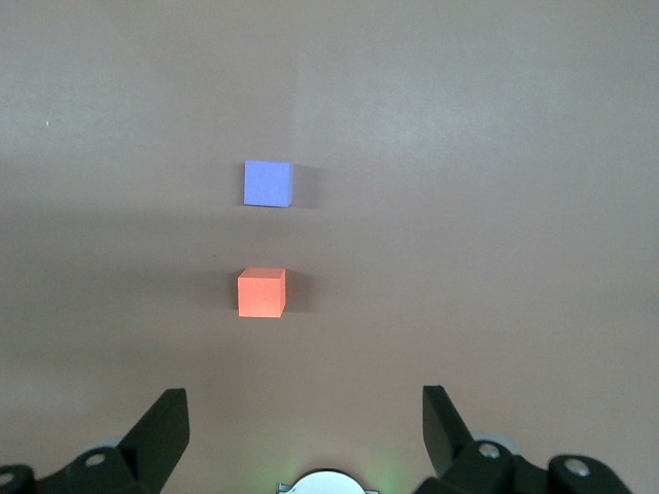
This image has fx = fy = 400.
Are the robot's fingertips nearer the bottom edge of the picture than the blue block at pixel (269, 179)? yes
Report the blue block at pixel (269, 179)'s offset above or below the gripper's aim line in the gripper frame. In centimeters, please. up by 10.9 cm
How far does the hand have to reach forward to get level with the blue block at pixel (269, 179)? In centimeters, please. approx. 39.8 cm
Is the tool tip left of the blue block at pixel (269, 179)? no
